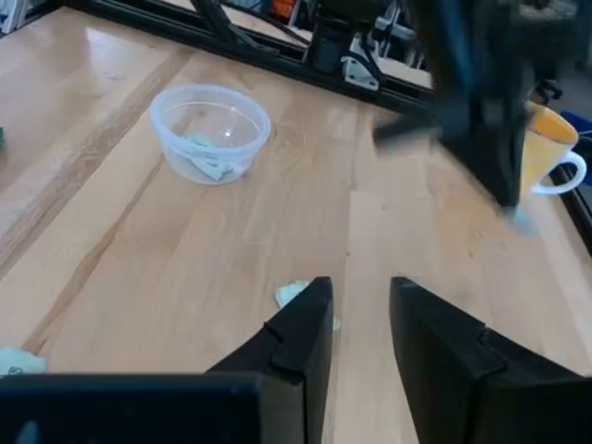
Prompt: Which is farther from the spot the photo was taken from, pixel (548, 209) or pixel (56, 295)?
1) pixel (548, 209)
2) pixel (56, 295)
Response: 1

Prompt: In this picture, how far from the camera is pixel (143, 45)?
1) 0.53 m
2) 0.28 m
3) 0.15 m
4) 0.08 m
Response: 1

Prompt: please estimate depth for pixel (329, 304)
1) 0.09 m
2) 0.17 m
Response: 1

Prompt: How much depth separates pixel (503, 99) from pixel (188, 49)?
1) 0.59 m
2) 0.31 m
3) 1.13 m
4) 0.16 m
Response: 2

Prompt: Looking at this photo, what's the depth of pixel (90, 308)?
1) 0.13 m
2) 0.27 m
3) 0.39 m
4) 0.19 m
Response: 2

